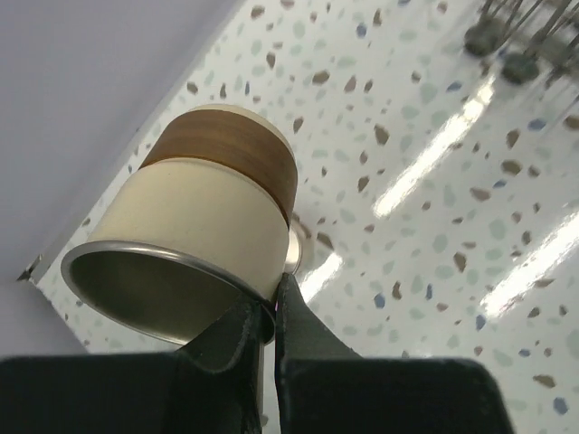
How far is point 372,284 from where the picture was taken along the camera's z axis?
0.396m

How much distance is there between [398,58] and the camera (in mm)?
399

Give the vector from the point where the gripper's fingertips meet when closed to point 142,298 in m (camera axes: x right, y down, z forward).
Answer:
(-0.060, 0.011, 0.008)

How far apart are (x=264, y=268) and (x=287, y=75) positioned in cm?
37.0

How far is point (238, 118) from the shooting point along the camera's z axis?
14.0cm

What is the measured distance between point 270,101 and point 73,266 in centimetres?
35.9

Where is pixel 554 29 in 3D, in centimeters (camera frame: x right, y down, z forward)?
(26.4, -19.5, 35.7)

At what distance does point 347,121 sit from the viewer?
411 millimetres

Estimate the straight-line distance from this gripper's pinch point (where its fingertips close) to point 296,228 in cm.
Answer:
27.5

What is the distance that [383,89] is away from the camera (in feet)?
1.319

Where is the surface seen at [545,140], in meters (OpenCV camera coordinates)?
(0.255, -0.081, 0.356)

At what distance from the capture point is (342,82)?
41.5 centimetres

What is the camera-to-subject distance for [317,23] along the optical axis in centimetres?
42.6

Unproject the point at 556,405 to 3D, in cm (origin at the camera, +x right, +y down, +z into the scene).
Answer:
(25.7, 18.2, 34.3)

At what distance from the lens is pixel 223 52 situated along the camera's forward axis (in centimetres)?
46.0

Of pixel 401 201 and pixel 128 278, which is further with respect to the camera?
pixel 401 201

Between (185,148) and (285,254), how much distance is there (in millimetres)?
55

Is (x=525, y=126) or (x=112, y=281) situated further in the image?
(x=525, y=126)

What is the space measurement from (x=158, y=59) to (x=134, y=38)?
0.045 metres

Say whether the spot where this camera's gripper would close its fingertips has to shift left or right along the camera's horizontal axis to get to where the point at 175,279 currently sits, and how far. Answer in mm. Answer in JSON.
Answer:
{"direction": "left", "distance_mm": 47}

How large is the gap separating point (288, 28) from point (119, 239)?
0.415 meters

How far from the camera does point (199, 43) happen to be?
47.0 cm

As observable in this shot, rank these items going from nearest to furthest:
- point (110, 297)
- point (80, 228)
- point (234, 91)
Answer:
1. point (110, 297)
2. point (234, 91)
3. point (80, 228)

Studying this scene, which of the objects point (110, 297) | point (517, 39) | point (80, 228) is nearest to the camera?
point (110, 297)

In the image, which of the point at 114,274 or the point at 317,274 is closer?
the point at 114,274

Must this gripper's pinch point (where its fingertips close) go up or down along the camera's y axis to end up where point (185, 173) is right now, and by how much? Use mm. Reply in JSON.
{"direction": "up", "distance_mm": 40}
